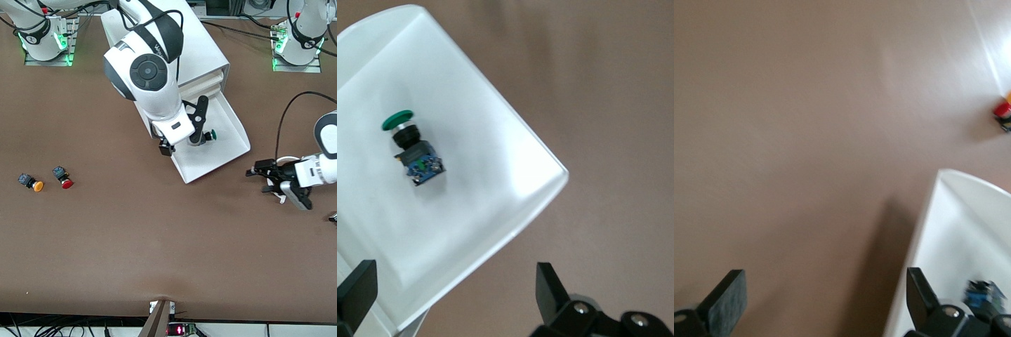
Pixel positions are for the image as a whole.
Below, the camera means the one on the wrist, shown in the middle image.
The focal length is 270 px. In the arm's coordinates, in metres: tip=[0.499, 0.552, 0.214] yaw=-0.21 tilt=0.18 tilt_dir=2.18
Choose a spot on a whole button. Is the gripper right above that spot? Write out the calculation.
Whole button: pixel (413, 151)
Where the gripper would land: (483, 222)
Error right in the picture: about -0.070 m
Error up in the picture: about 0.080 m
Picture right, in the arm's axes = (cos(yaw), sin(yaw)) = (cos(-0.21), sin(-0.21)) = (0.978, -0.208)
Picture up, in the arm's axes = (-sin(yaw), cos(yaw)) = (0.208, 0.978)
Move = error right * picture right + error up * picture up = -0.070 * (0.978, -0.208) + 0.080 * (0.208, 0.978) = (-0.052, 0.093) m
Target = tip + move = (0.499, 0.552) + (-0.052, 0.093) = (0.447, 0.645) m
Length of the move = sqrt((-0.052)^2 + 0.093^2) = 0.107 m
Lined up (within 0.02 m)? 0.107 >= 0.02, so no
